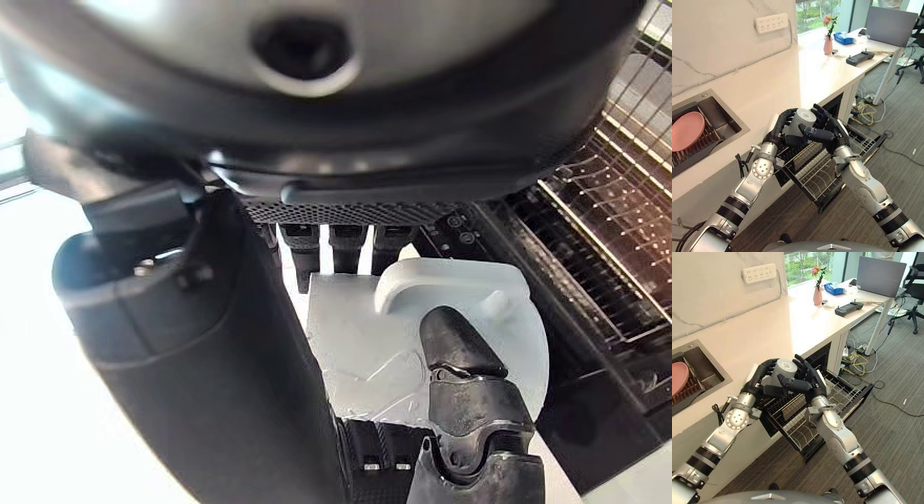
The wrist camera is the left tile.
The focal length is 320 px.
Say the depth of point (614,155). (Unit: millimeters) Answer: 412 mm
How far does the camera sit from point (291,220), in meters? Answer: 0.087 m
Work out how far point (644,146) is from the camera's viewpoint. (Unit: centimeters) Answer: 40.3 cm
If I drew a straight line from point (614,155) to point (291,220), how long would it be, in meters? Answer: 0.518 m
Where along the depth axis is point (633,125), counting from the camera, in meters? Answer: 0.412 m
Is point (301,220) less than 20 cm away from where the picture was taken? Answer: yes
